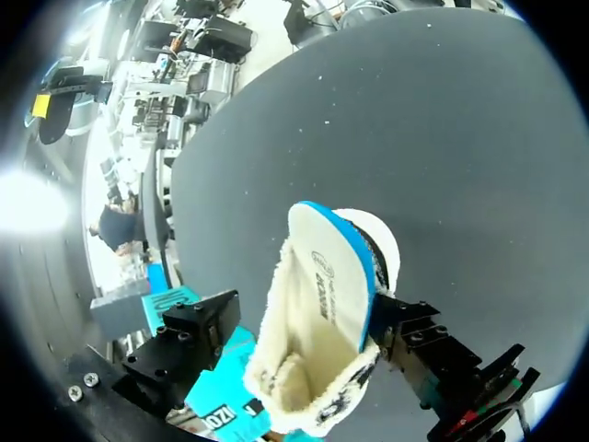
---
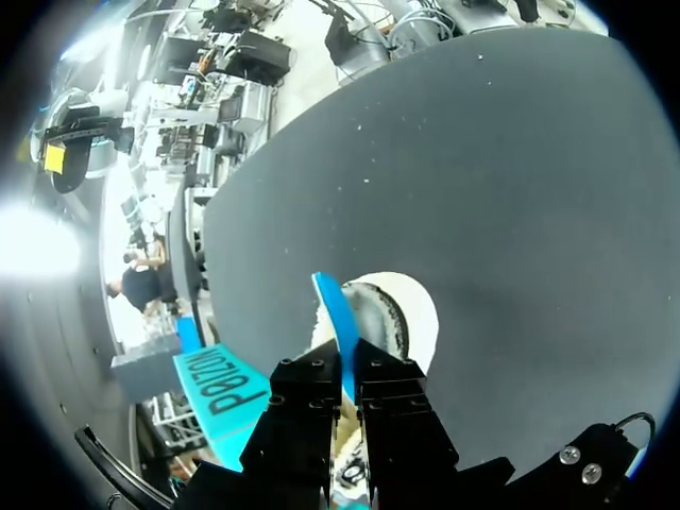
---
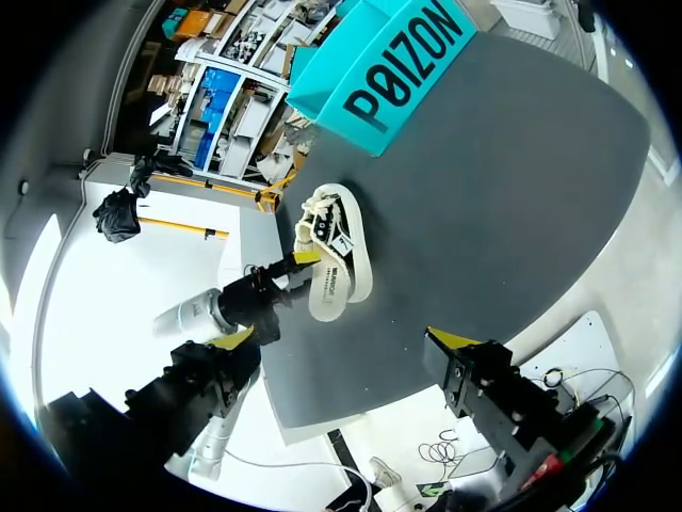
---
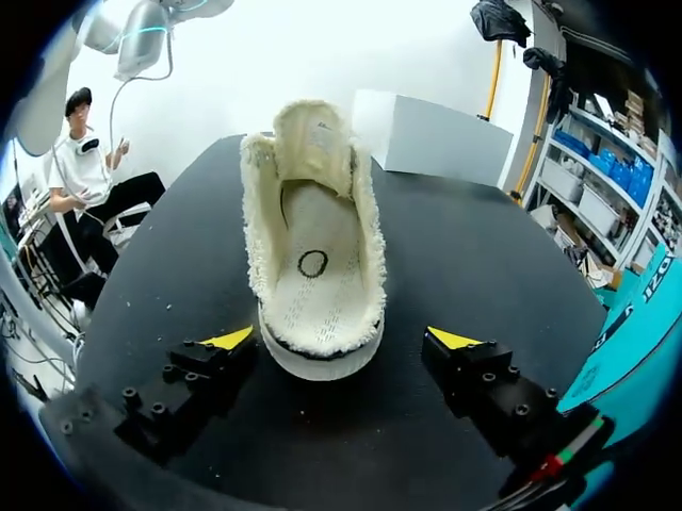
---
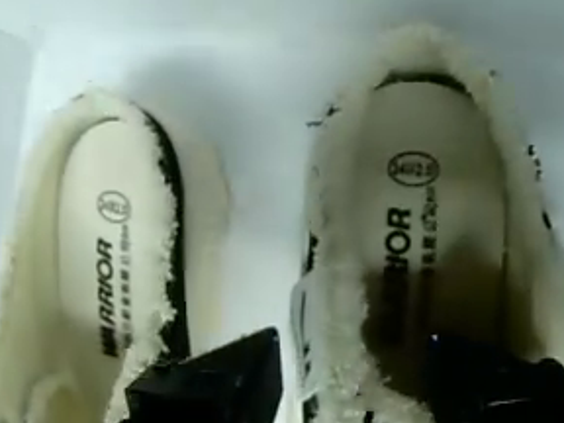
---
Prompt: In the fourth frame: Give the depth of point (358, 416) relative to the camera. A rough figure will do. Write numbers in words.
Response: ten centimetres

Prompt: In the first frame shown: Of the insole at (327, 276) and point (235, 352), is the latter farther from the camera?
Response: yes

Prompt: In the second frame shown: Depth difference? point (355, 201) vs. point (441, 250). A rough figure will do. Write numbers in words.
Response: four centimetres

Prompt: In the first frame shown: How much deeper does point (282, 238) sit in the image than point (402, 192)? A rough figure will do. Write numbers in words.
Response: seven centimetres

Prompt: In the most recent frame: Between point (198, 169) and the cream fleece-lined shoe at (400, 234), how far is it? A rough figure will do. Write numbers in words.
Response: eight centimetres

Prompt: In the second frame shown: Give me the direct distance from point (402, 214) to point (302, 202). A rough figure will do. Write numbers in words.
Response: twelve centimetres

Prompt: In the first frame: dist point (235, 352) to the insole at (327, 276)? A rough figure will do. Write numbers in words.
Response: twenty-six centimetres

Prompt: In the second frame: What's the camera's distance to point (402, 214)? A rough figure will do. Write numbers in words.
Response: sixteen centimetres

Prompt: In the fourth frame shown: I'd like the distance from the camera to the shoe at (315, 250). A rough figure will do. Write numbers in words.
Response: nineteen centimetres

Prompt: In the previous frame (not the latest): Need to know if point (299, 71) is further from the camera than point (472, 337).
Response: yes

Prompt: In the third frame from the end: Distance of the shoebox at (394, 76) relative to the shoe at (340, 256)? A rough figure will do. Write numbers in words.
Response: thirty-three centimetres

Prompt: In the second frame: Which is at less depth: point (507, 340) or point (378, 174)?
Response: point (507, 340)

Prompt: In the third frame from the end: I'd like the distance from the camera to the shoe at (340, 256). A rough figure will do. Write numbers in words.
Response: thirty-seven centimetres

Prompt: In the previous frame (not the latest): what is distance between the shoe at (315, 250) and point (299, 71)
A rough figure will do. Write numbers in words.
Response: one hundred forty centimetres

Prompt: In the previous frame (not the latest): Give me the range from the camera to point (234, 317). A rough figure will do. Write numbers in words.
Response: fourteen centimetres

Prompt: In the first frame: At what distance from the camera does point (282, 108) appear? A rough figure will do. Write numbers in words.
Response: seventeen centimetres

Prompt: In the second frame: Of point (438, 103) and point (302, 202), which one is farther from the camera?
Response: point (302, 202)

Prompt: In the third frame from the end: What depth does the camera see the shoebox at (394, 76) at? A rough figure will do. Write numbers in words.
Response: twenty-nine centimetres

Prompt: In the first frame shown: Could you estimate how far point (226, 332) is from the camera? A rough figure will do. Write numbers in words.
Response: eight centimetres

